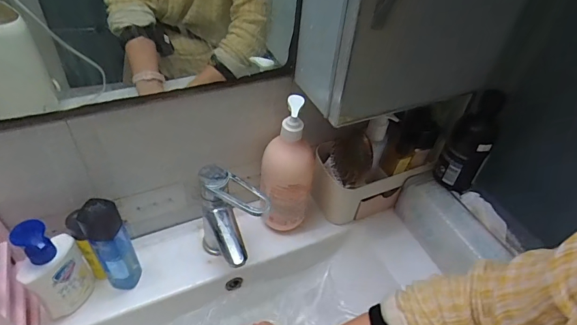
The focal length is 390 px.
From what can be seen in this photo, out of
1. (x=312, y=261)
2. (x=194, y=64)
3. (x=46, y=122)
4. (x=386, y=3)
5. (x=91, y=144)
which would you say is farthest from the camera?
(x=194, y=64)

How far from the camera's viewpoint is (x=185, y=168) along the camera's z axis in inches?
23.47

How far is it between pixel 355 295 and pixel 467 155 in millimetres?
294

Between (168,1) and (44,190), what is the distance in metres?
0.563

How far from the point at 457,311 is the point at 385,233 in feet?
0.899

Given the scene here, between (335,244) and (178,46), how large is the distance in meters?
0.656

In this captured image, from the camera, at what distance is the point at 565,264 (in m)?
0.316

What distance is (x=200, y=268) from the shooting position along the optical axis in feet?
2.062

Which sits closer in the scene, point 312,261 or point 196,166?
point 196,166

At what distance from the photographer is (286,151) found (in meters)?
0.547

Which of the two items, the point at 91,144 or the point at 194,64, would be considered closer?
the point at 91,144

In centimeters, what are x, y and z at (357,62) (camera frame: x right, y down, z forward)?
(8.0, -11.6, 45.4)

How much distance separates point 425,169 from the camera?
667 millimetres

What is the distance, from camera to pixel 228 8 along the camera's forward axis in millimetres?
887

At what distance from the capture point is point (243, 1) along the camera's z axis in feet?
2.697

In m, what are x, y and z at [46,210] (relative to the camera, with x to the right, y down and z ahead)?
(-0.333, 0.066, 0.538)

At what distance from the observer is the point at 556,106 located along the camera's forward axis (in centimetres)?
60.1

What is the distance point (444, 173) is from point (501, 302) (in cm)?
28.2

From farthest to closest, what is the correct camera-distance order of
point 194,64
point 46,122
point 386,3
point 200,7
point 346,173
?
1. point 194,64
2. point 200,7
3. point 346,173
4. point 46,122
5. point 386,3

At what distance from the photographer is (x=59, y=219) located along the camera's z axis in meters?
0.555

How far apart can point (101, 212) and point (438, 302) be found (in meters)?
0.410

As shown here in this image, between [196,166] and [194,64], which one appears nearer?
[196,166]

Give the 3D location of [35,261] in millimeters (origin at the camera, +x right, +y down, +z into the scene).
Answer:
(-310, 120, 478)
